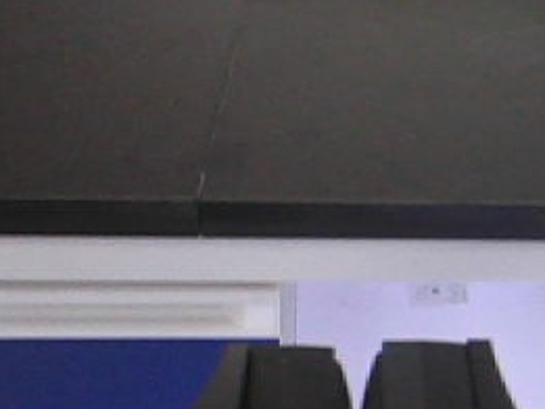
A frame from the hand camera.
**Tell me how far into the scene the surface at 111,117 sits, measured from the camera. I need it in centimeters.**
66.2

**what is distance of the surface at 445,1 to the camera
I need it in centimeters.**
89.3

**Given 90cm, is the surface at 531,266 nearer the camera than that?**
Yes

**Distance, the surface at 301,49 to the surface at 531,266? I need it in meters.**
0.283

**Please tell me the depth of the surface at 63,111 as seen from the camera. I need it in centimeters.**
67.0

